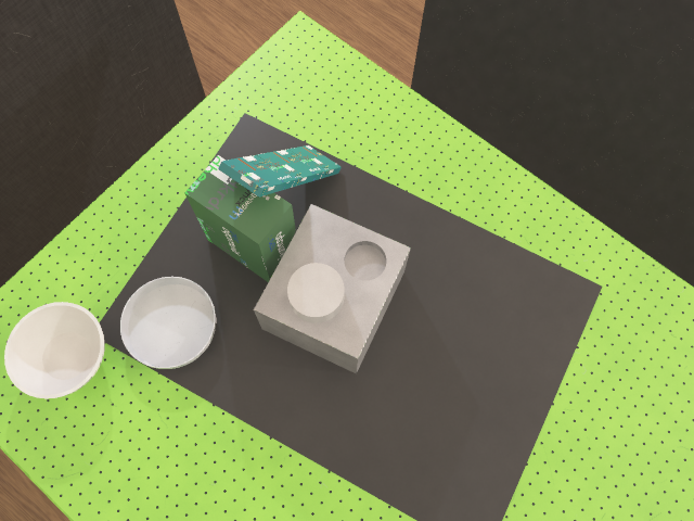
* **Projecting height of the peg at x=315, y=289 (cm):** 1.8
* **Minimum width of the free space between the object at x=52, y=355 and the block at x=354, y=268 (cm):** 13.1
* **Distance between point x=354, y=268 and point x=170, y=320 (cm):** 17.5
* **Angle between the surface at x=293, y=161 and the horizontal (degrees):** 49
